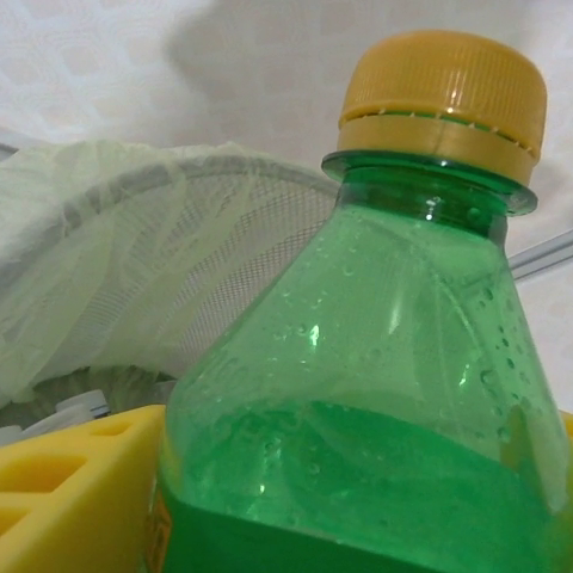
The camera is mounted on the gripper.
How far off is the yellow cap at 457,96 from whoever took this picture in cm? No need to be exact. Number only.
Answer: 7
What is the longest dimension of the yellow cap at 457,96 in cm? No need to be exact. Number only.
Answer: 3
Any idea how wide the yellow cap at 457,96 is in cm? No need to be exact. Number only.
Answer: 2
